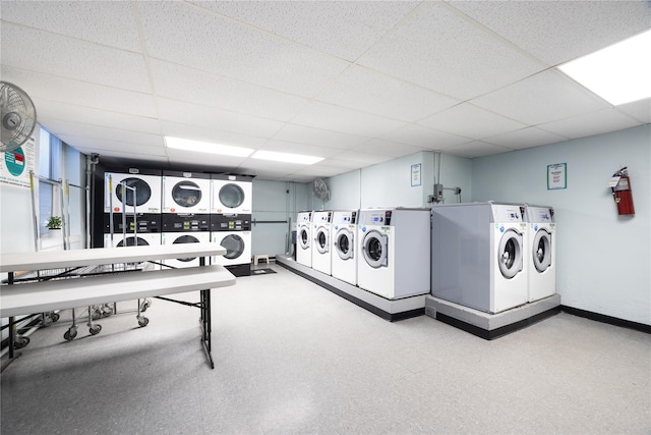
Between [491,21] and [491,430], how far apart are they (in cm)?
220

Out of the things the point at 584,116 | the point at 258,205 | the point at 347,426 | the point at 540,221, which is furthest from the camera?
the point at 258,205

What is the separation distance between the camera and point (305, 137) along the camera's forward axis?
3.30 metres

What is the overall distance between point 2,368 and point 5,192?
1444 mm

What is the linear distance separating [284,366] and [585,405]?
2.03 metres

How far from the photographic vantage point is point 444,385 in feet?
5.95

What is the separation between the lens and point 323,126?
115 inches

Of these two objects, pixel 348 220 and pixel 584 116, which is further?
pixel 348 220

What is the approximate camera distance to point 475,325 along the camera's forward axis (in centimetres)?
260

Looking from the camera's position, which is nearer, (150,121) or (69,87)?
(69,87)

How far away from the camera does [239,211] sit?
512cm

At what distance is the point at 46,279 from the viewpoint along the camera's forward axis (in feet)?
7.07

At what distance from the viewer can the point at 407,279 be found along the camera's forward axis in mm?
3123

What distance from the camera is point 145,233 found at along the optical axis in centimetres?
443

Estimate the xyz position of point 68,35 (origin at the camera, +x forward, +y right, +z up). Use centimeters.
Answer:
(143, -144, 102)

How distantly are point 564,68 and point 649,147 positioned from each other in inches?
79.6

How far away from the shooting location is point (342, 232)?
12.7ft

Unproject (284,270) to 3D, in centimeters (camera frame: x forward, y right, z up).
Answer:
(570, -92, -118)

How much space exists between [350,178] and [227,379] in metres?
4.53

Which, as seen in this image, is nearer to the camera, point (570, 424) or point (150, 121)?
point (570, 424)

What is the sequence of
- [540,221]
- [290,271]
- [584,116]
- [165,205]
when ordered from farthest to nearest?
[290,271]
[165,205]
[540,221]
[584,116]

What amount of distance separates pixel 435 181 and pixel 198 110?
11.0 ft

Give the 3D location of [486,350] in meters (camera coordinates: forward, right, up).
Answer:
(2.30, 1.45, -1.20)
